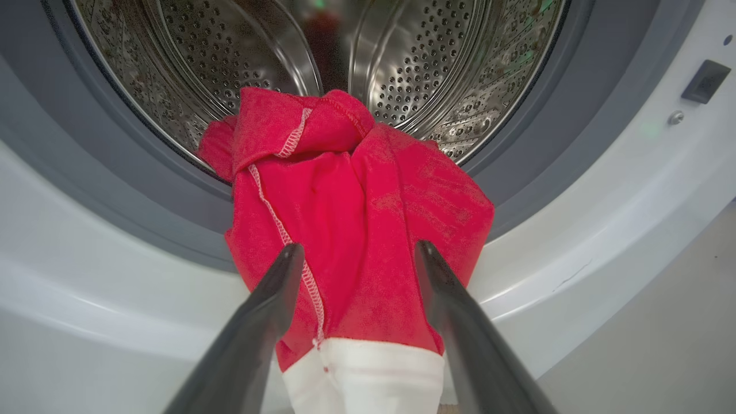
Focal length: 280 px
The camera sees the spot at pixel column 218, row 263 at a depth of 19 centimetres.
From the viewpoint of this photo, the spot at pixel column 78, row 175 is 14 centimetres away.
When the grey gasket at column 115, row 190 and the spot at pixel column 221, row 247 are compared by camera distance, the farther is the spot at pixel column 221, row 247.
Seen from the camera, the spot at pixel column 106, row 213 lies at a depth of 15 centimetres.
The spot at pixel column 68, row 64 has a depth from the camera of 16 centimetres.
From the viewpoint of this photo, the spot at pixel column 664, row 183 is 17 centimetres away.
